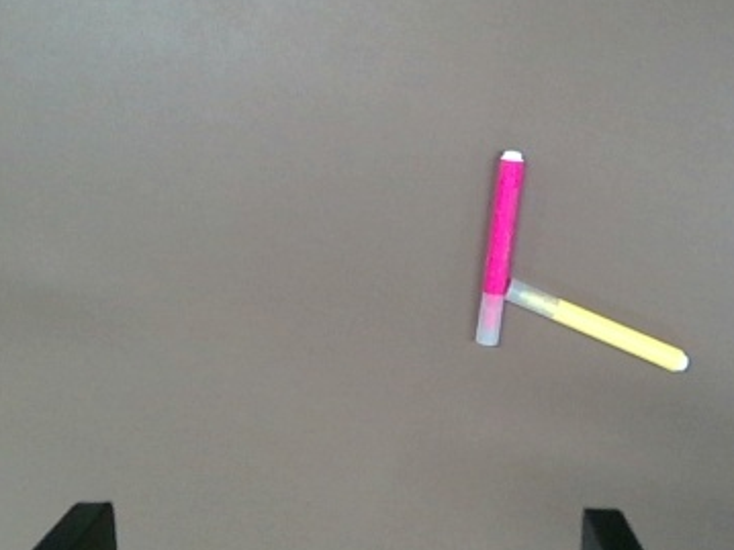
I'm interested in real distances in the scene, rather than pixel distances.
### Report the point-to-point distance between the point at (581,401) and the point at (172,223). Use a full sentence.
A straight line from the point at (581,401) to the point at (172,223) would be 312 millimetres long.

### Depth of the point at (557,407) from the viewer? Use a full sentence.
The point at (557,407) has a depth from the camera of 552 millimetres.

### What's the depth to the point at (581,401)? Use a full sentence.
The camera sees the point at (581,401) at a depth of 549 millimetres.

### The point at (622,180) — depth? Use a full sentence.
In this image, the depth of the point at (622,180) is roughly 522 millimetres.

